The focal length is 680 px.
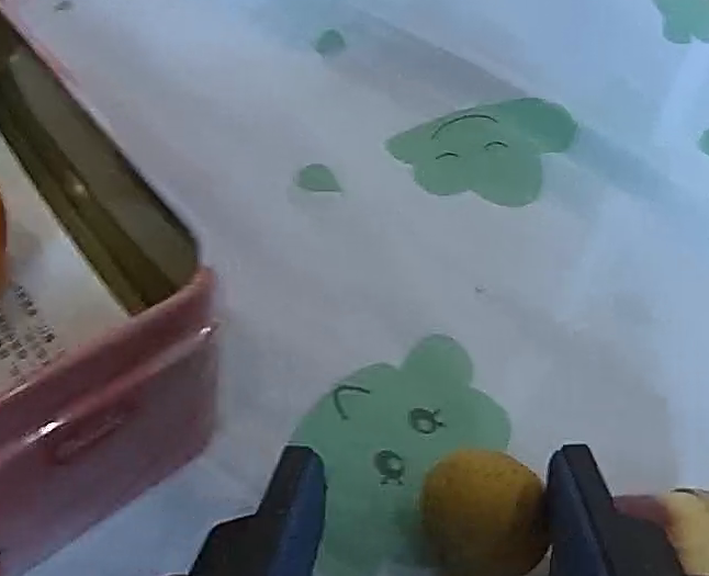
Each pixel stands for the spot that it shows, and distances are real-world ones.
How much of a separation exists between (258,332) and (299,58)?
5.01 inches

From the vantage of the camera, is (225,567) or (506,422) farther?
(506,422)

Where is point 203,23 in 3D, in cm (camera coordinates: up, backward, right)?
(10.3, -24.6, -6.1)

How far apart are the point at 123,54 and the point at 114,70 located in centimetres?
1.2

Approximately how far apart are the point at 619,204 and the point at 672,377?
0.219 feet

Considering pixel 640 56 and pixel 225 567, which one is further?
pixel 640 56

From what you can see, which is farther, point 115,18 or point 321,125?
point 115,18

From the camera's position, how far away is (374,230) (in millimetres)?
187

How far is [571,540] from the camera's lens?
0.10 metres

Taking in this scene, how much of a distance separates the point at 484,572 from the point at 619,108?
174mm

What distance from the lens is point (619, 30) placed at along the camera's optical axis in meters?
0.23

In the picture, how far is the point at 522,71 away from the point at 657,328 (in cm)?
10.8

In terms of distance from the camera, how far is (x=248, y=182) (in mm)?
190

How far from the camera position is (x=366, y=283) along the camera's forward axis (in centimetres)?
17.4

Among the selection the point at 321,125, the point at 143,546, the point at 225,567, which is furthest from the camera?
the point at 321,125

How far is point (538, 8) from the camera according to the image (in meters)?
0.23

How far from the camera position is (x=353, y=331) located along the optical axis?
0.533 ft

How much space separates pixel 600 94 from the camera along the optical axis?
0.23 meters

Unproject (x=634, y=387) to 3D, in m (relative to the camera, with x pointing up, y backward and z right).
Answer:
(-0.027, -0.166, 0.074)

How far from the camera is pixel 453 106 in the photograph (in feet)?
0.76

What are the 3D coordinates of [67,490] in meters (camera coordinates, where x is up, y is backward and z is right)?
(-0.034, -0.104, -0.050)

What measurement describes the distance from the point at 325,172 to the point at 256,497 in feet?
0.34

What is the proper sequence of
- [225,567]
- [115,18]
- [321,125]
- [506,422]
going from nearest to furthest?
[225,567] → [506,422] → [321,125] → [115,18]
